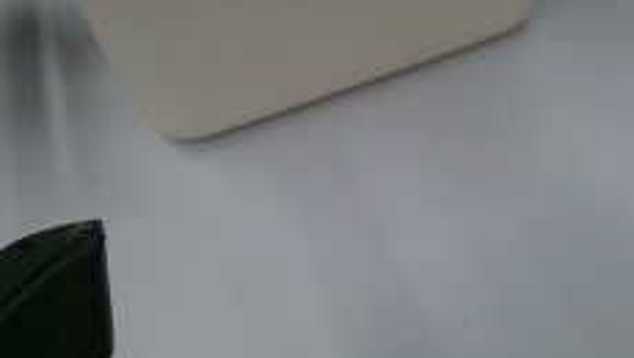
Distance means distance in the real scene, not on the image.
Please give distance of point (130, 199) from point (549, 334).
about 214 mm

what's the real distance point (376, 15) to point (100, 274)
about 245 mm

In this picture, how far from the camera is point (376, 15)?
about 302 mm

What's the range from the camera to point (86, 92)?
about 370 mm

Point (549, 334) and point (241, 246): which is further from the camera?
point (241, 246)

